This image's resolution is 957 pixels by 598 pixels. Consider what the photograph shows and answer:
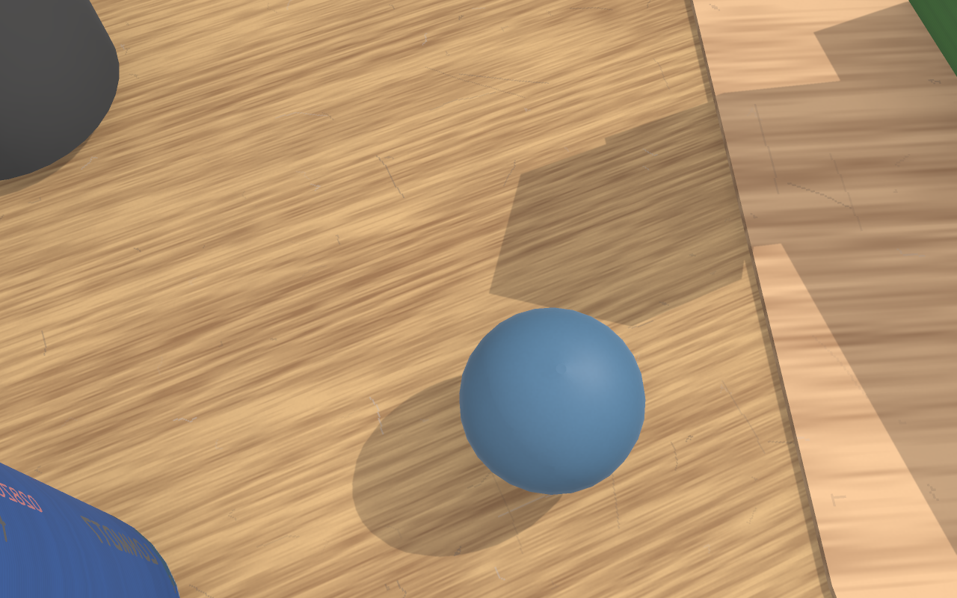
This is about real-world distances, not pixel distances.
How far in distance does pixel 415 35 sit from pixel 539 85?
4.3cm

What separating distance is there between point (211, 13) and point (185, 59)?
1.9cm

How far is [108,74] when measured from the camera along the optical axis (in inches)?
9.60

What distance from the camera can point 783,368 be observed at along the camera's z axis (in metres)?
0.221

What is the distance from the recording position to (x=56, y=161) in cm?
24.6

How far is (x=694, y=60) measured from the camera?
0.265 meters

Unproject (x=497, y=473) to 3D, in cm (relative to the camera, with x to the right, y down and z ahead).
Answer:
(0.4, 3.9, 19.0)

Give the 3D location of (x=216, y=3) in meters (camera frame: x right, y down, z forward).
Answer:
(-0.084, -0.095, 0.272)

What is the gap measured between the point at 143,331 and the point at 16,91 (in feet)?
0.222

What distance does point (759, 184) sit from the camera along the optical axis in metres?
0.244

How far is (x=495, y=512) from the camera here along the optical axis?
0.679 ft

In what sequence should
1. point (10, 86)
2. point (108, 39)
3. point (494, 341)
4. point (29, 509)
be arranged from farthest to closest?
point (108, 39) → point (10, 86) → point (494, 341) → point (29, 509)

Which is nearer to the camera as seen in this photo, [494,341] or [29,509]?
[29,509]

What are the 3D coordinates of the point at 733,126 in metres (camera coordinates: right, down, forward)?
(0.076, -0.051, 0.252)

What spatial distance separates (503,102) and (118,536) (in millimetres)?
159

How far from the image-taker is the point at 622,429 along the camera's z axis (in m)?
0.181

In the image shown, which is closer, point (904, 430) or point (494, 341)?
point (494, 341)

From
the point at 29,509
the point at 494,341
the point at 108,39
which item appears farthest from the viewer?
the point at 108,39

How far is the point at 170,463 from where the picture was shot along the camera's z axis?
211mm

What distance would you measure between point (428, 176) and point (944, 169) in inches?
5.93

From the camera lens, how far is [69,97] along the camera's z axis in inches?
9.02

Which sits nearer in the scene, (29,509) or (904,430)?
(29,509)
